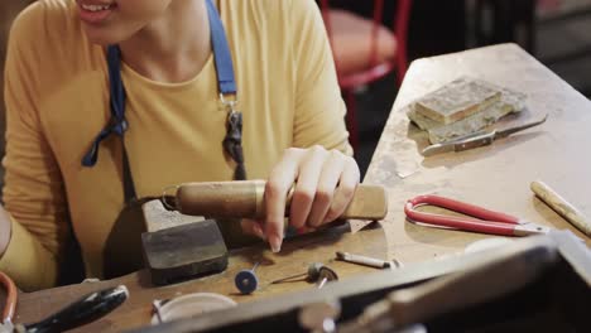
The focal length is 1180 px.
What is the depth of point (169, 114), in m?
1.424
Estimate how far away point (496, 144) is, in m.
1.391
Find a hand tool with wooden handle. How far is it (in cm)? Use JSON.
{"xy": [254, 201], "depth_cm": 119.0}
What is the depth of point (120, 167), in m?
1.428
